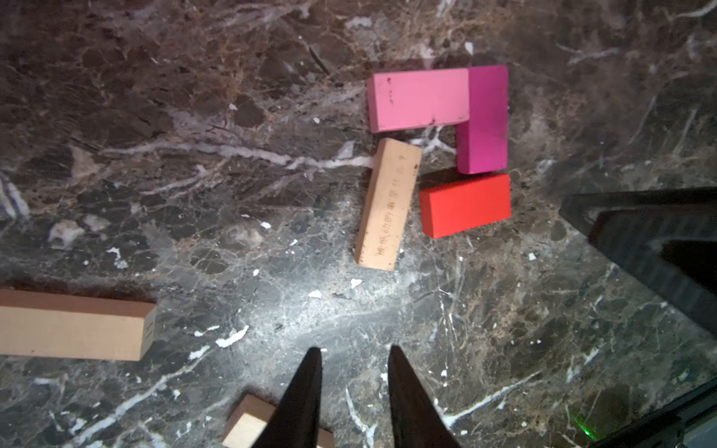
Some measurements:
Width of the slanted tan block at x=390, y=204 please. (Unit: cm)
That'd be about 2.8cm.

